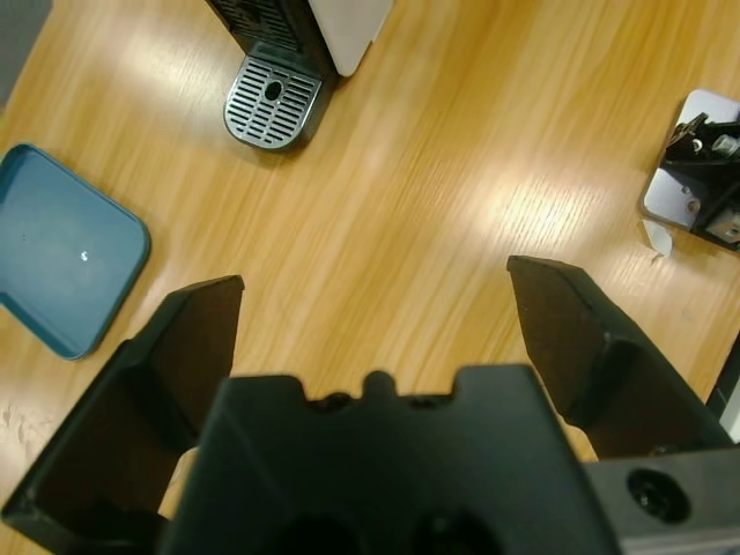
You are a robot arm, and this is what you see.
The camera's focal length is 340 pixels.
When the surface at (409,274) and the surface at (54,340) are compared by distance to the camera, the closer is the surface at (409,274).
The surface at (549,286) appears at a camera distance of 9.6 centimetres.
From the look of it, the surface at (686,523) is 4.2 centimetres from the camera.
Of the two, the surface at (204,139) and the surface at (722,157), the one nearest the camera is the surface at (722,157).
The actual distance between the surface at (54,340) and the surface at (722,157) is close to 62.4 centimetres.
